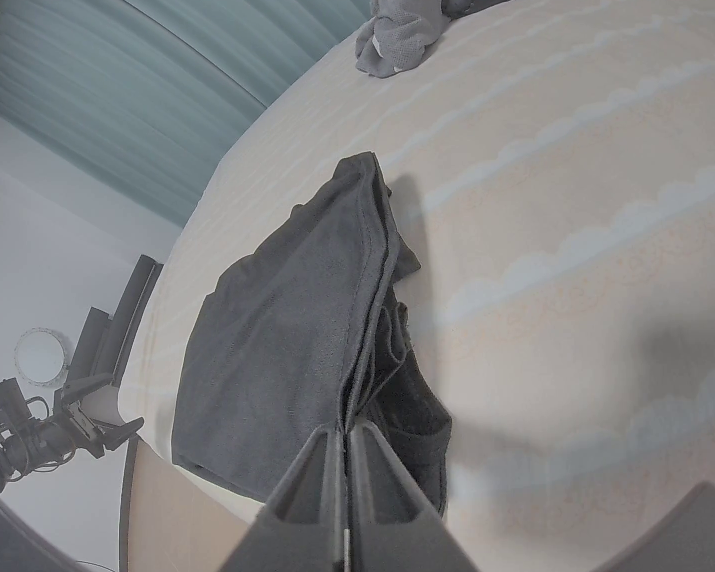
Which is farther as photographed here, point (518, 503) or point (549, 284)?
point (549, 284)

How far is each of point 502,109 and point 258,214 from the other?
0.337m

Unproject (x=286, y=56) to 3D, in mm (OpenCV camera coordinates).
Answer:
(-372, -1289, 1126)

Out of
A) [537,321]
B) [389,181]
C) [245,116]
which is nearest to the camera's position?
[537,321]

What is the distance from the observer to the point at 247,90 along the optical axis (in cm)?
128.0

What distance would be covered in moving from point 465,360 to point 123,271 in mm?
2794

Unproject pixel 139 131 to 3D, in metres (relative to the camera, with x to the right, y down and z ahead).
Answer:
(-1.604, -1.175, 1.368)

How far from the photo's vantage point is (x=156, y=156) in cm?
158.4

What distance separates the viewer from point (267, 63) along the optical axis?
115.1 centimetres

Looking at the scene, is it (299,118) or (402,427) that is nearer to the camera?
(402,427)

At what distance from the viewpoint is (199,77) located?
3.783ft

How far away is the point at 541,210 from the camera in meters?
0.113

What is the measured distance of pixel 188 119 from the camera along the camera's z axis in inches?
54.58

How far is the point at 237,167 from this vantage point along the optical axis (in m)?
0.739

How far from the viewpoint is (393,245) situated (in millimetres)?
133

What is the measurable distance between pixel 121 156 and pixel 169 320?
2157 mm

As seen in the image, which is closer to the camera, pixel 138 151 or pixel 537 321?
pixel 537 321

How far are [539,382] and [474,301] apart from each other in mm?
47

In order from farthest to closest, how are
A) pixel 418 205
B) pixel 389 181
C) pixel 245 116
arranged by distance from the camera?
1. pixel 245 116
2. pixel 389 181
3. pixel 418 205

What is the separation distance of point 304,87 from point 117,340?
2.293 meters

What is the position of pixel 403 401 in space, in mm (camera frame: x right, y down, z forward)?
(21, 51, 108)

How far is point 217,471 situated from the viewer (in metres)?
0.145

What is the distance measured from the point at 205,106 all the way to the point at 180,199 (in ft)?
3.270
